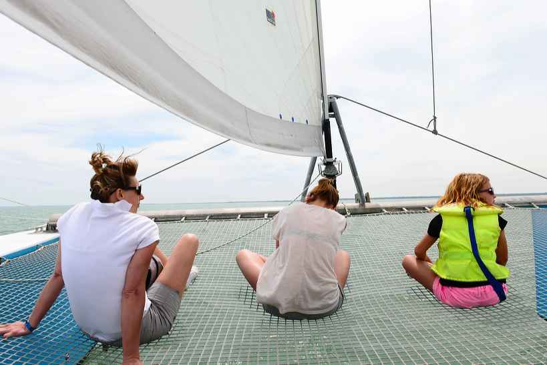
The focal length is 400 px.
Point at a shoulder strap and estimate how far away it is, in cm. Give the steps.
Position in the image: (479, 260)
Edge pixels: (463, 208), (501, 301)
Span in the image = √((501 - 463)² + (301 - 208)²) = 100 px
Real span ≈ 54.0 cm
Depth = focal length · real span / span in the image = 400 · 54.0 / 100 = 216.0 cm
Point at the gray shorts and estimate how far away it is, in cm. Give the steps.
Position in the image: (157, 313)
Edge pixels: (121, 346), (174, 289)
Span in the image = √((174 - 121)² + (346 - 289)²) = 78 px
Real span ≈ 38.0 cm
Depth = focal length · real span / span in the image = 400 · 38.0 / 78 = 194.9 cm
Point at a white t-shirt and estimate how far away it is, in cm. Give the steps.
Position in the image: (101, 261)
Edge pixels: (94, 336), (107, 203)
Span in the image = √((107 - 94)² + (336 - 203)²) = 134 px
Real span ≈ 56.2 cm
Depth = focal length · real span / span in the image = 400 · 56.2 / 134 = 167.8 cm
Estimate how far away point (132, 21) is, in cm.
144.3
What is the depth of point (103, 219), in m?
1.676
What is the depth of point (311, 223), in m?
2.035
